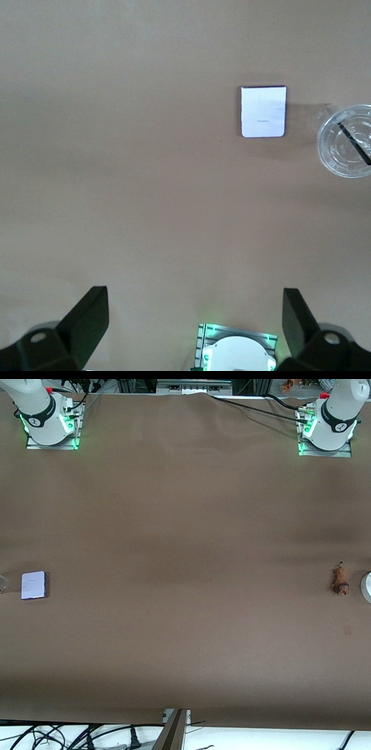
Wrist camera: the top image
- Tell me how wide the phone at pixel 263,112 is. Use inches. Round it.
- 3 in
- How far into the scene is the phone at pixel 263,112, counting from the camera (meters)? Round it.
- 0.51 m
